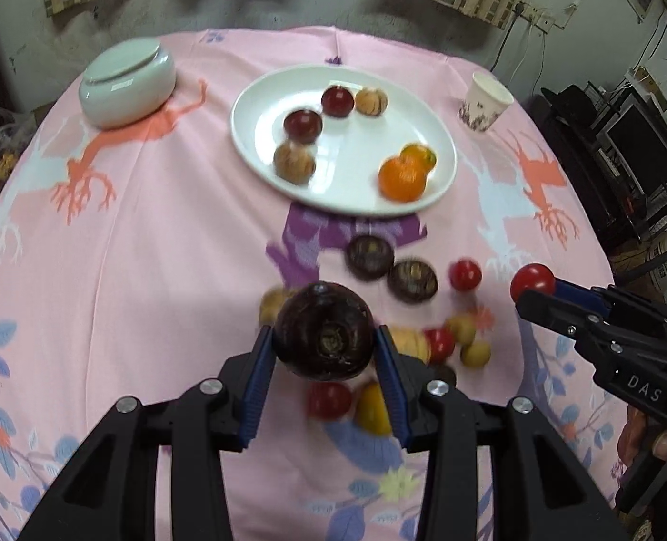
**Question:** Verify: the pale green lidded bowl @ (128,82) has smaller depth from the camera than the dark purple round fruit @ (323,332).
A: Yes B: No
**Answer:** B

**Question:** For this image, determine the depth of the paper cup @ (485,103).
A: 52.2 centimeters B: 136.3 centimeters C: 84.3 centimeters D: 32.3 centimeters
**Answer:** D

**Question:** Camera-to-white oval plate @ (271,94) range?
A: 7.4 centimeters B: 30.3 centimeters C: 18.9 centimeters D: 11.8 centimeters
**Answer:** B

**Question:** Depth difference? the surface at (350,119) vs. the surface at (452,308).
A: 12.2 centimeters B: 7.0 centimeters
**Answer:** B

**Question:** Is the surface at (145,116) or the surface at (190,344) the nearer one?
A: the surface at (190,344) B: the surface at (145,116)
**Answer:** A

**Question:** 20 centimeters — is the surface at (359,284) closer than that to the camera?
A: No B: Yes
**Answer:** A

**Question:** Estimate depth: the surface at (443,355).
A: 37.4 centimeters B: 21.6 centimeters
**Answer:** B

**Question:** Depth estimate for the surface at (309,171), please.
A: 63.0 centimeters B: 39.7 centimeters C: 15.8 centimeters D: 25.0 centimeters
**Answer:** D

